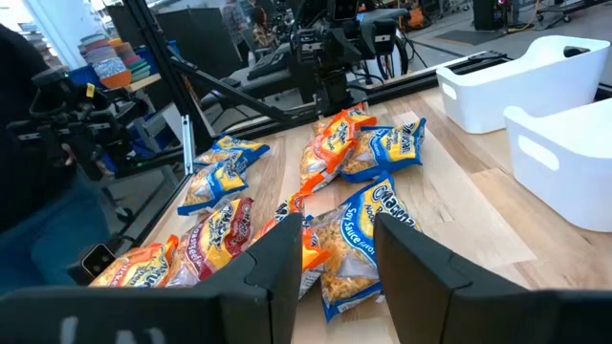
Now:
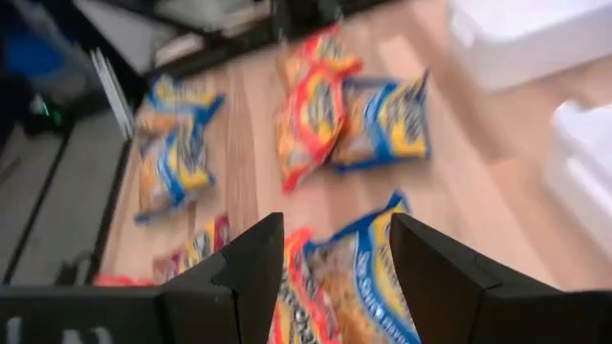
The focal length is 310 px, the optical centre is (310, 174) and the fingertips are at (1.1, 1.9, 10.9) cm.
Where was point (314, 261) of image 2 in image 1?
[313, 222]
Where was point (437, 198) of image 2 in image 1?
[425, 193]
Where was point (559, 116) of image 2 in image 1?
[505, 113]
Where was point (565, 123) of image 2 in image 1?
[511, 117]
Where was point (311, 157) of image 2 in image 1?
[325, 166]
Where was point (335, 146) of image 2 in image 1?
[345, 160]
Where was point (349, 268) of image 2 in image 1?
[338, 219]
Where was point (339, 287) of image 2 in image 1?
[328, 230]
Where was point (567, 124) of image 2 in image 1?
[513, 118]
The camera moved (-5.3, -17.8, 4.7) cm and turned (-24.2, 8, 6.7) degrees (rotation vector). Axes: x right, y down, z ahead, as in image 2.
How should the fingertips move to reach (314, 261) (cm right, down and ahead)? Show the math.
Same point in image 1: (313, 222)
Lens distortion: small
Without the rotation = (313, 222) rotated by (24.2, -8, -6.7) degrees = (266, 91)
Parallax in y = 91 − 261 = -170 px
Pixels from centre = 91 − 174 = -83 px
Depth = (focal length × move down − pixels from centre × move ahead) ÷ parallax = (310 × (-17.8) − (-83) × 4.7) ÷ (-170) = (-5518 − (-390.1)) ÷ (-170) = -5127.9 ÷ (-170) = 30.2 cm
Right of the camera = (x − centre x) × depth ÷ focal length = (314 − 310) × 30.2 ÷ 310 = 0.4 cm
Down from the camera = (y − centre y) × depth ÷ focal length = (261 − 174) × 30.2 ÷ 310 = 8.5 cm
Offset = (right, down, depth) − fingertips = (0.4, 8.5, 30.2) − (1.1, 1.9, 10.9) = (-0.7, 6.6, 19.3) cm
Between the fingers? no
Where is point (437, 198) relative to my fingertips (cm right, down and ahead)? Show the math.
Same point in image 1: (425, 193)
Lens distortion: small
Without the rotation = (425, 193) rotated by (24.2, -8, -6.7) degrees = (378, 47)
Parallax in y = 47 − 198 = -151 px
Pixels from centre = 47 − 174 = -127 px
Depth = (focal length × move down − pixels from centre × move ahead) ÷ parallax = (310 × (-17.8) − (-127) × 4.7) ÷ (-151) = (-5518 − (-596.9)) ÷ (-151) = -4921.1 ÷ (-151) = 32.6 cm
Right of the camera = (x − centre x) × depth ÷ focal length = (437 − 310) × 32.6 ÷ 310 = 13.4 cm
Down from the camera = (y − centre y) × depth ÷ focal length = (198 − 174) × 32.6 ÷ 310 = 2.5 cm
Offset = (right, down, depth) − fingertips = (13.4, 2.5, 32.6) − (1.1, 1.9, 10.9) = (12.3, 0.6, 21.7) cm
Between the fingers? no
